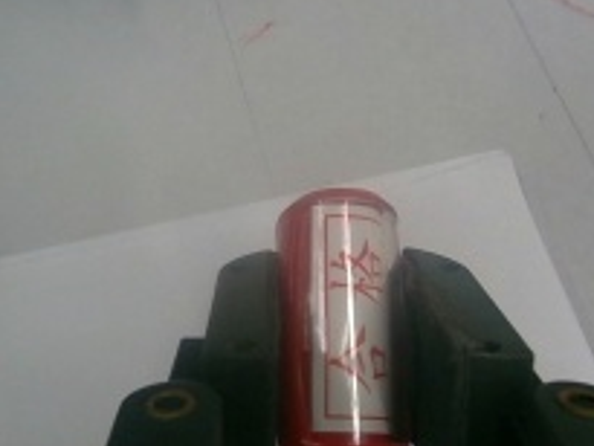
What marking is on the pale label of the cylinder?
Red Chinese characters inside a red border
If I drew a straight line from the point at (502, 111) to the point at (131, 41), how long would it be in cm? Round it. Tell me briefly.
About 12 cm, straight-line.
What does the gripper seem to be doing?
It seems to be gripping a small red cylinder, either to pick it up or to put it down.
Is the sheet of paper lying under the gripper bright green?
No, the sheet of paper is white.
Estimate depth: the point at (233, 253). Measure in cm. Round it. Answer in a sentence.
It's about 17 cm away.
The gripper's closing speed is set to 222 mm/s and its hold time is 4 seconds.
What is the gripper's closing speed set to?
222 mm/s
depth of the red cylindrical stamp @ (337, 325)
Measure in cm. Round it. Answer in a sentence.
It's 9 cm away.
